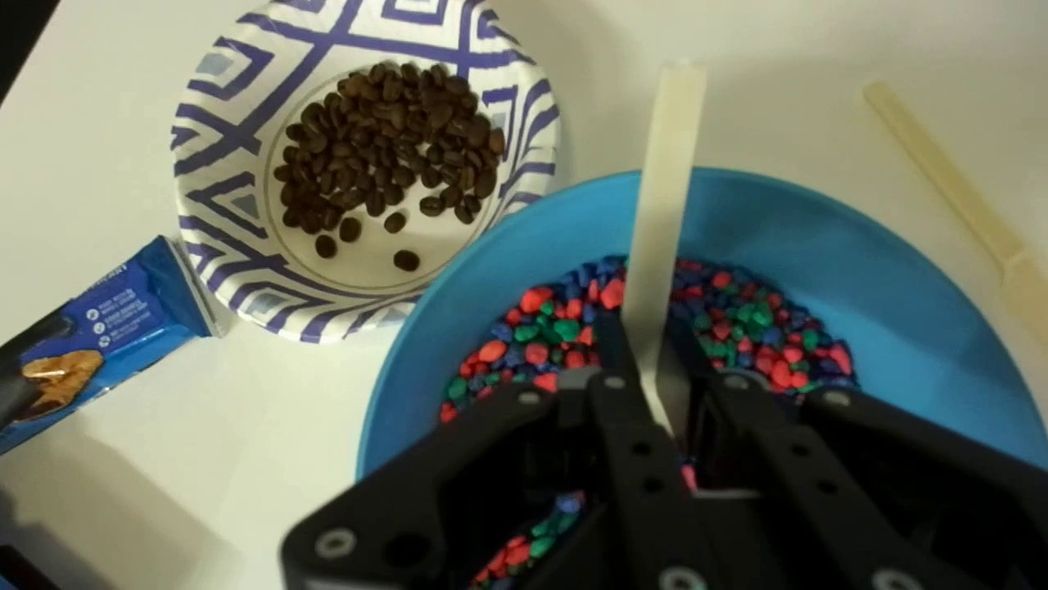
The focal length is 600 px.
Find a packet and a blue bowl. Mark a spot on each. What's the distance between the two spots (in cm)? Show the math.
Packet: at (140, 312), depth: about 23.4 cm
Blue bowl: at (770, 226), depth: about 17.7 cm
Difference in the image plane: about 22.4 cm
Depth difference = 23.4 - 17.7 = 5.7 cm
Distance = sqrt(difference in the image plane^2 + depth difference^2) = sqrt(22.4^2 + 5.7^2) = 23.1 cm
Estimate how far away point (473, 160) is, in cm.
24.4
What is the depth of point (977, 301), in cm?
21.5
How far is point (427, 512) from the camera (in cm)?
9.0
